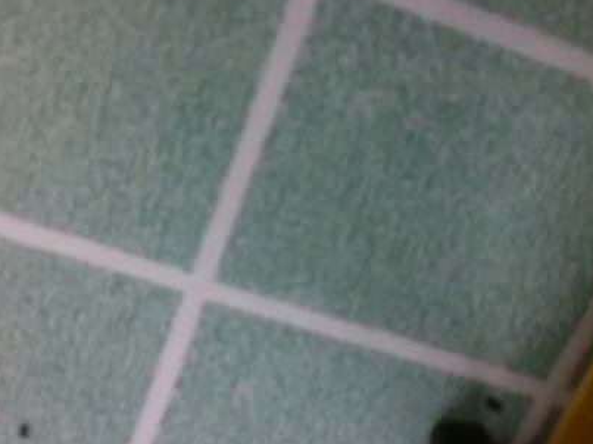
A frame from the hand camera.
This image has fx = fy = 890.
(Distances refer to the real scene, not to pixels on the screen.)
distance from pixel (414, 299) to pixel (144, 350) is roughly 1.4 inches
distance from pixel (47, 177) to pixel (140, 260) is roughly 0.6 inches
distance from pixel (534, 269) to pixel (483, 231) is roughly 0.3 inches
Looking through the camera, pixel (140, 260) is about 4.3 inches away.
